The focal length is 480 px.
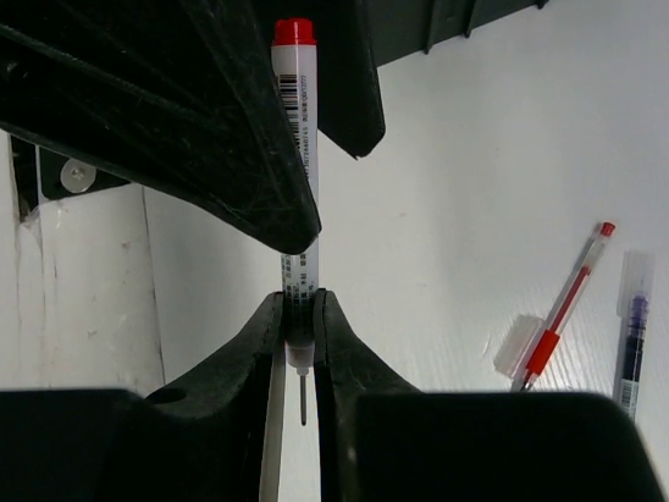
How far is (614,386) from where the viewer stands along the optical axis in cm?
31.2

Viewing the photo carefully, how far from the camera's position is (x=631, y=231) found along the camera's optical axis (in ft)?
1.07

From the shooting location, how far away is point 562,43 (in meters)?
0.35

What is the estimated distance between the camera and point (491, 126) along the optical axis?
34.9 cm

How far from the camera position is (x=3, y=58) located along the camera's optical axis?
0.09 meters

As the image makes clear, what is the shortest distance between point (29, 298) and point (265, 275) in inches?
7.37

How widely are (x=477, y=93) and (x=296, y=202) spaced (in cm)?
29.1

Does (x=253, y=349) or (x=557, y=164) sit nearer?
(x=253, y=349)

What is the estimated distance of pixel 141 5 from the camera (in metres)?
0.09

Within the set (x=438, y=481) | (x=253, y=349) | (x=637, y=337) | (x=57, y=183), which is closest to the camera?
(x=438, y=481)

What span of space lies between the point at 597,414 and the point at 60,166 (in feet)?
1.38

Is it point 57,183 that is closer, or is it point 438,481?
point 438,481

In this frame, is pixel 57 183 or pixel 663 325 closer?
pixel 663 325

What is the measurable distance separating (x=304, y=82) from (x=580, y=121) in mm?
290

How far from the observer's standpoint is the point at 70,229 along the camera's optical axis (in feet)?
1.20

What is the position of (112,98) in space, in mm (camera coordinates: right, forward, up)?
(-48, 102, 33)

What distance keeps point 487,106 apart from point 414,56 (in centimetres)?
6.8

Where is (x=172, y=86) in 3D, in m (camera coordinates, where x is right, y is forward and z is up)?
(-0.033, 0.096, 0.033)

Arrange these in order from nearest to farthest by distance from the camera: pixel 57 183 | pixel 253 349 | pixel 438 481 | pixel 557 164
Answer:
1. pixel 438 481
2. pixel 253 349
3. pixel 557 164
4. pixel 57 183

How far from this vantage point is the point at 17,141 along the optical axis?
1.287 ft

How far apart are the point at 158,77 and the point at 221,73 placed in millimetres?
15

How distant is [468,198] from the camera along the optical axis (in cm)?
34.2

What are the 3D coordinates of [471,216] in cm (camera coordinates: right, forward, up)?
(9.6, 33.9, 2.4)
